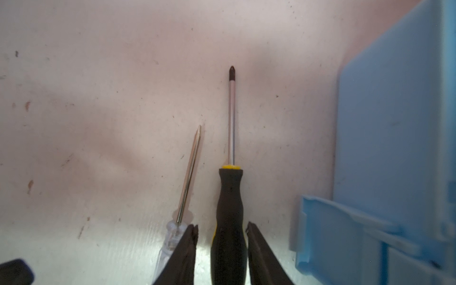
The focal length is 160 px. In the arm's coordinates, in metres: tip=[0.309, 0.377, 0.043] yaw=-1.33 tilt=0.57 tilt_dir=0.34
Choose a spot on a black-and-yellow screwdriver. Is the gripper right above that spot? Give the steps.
Black-and-yellow screwdriver: at (229, 197)
Where the gripper would land: (218, 225)
Offset right in the picture ≈ 0.007 m
Offset up in the picture ≈ 0.017 m
Picture right, in the arm's axes = (cos(yaw), sin(yaw)) = (cos(-1.33), sin(-1.33)) = (0.238, -0.971)
Picture up, in the arm's axes = (-sin(yaw), cos(yaw)) = (0.971, 0.238)
Move = offset right × picture right + offset up × picture up = 0.007 × (0.238, -0.971) + 0.017 × (0.971, 0.238) = (0.018, -0.003) m
New position = tip + move = (0.309, 0.377) + (0.018, -0.003) = (0.327, 0.374) m
Distance to move = √(0.018² + (-0.003)²) = 0.018 m
Lined up (within 0.02 m)? 0.018 < 0.02, so yes
